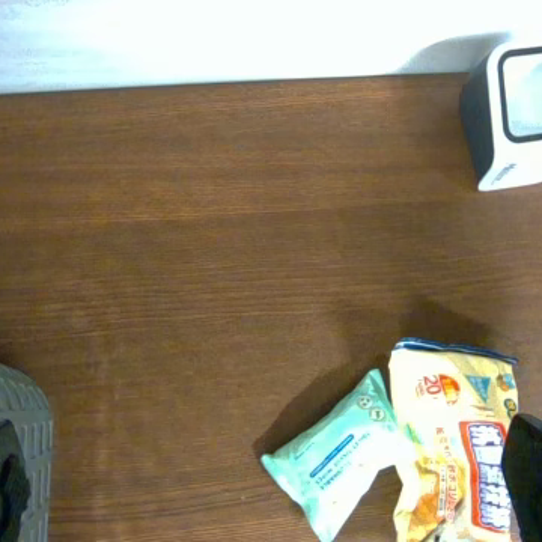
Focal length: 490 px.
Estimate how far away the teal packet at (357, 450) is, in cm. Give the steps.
Physical span ≈ 10.8 cm
Endpoints: (295, 499), (395, 421)
Apparent span = √((395 − 295)² + (499 − 421)²) = 127 px
Distance from the camera = focal length × physical span ÷ apparent span = 490 × 10.8 ÷ 127 = 41.7 cm
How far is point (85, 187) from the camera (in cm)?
48.2
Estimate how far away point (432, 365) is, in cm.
41.9
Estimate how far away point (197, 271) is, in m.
0.472
